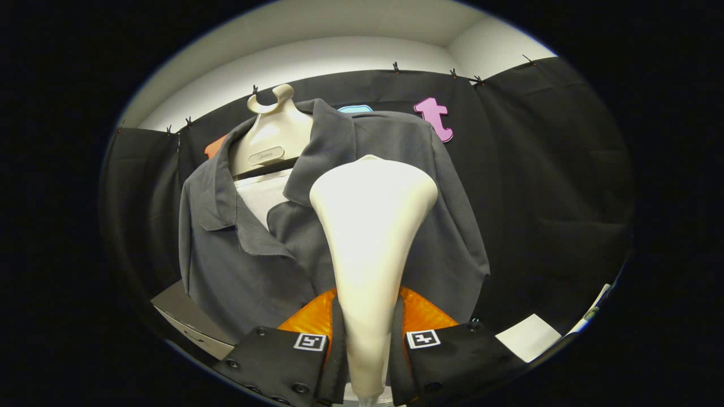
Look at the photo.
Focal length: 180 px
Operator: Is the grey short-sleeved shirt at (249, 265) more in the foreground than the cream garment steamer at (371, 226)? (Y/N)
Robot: N
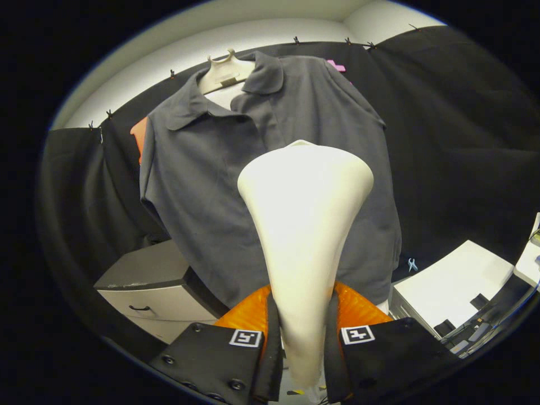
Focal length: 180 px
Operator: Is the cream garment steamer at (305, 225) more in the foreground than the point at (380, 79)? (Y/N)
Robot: Y
